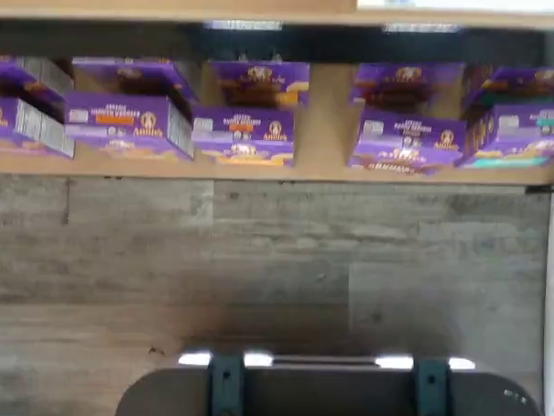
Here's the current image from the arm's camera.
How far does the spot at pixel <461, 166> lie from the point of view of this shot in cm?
88.3 centimeters

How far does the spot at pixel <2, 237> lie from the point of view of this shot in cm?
101.3 centimeters

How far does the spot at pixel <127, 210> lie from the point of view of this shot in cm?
100.4 centimeters

